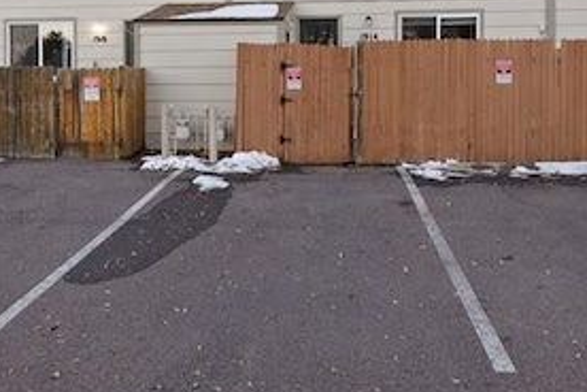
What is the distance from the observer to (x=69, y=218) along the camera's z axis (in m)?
7.16

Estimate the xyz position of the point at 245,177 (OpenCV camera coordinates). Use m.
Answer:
(-0.67, -0.26, 9.09)

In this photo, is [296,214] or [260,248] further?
[296,214]

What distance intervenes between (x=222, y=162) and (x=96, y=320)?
535 centimetres

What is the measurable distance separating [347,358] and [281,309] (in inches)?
33.5

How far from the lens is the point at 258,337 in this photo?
4.30 metres

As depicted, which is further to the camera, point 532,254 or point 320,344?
point 532,254

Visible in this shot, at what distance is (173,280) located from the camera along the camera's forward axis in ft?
17.6

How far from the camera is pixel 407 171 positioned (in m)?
9.49

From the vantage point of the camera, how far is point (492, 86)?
9979mm

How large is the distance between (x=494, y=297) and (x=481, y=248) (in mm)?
1184

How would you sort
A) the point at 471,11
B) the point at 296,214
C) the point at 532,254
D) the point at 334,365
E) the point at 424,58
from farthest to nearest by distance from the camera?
the point at 471,11, the point at 424,58, the point at 296,214, the point at 532,254, the point at 334,365

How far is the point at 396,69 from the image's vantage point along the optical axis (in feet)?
32.7

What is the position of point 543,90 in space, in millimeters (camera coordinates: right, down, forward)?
(3666, -1578, 9967)

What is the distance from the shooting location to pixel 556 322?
4.52 m

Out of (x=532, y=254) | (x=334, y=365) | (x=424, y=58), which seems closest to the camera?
(x=334, y=365)

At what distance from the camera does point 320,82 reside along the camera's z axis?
32.9ft

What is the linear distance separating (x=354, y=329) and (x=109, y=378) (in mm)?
1549

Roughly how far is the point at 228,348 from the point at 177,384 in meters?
0.51

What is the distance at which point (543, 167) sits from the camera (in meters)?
9.61

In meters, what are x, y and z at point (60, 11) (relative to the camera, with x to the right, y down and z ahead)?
(-4.84, -3.81, 13.18)

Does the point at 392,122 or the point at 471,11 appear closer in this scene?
the point at 392,122

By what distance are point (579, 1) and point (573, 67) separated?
321 cm
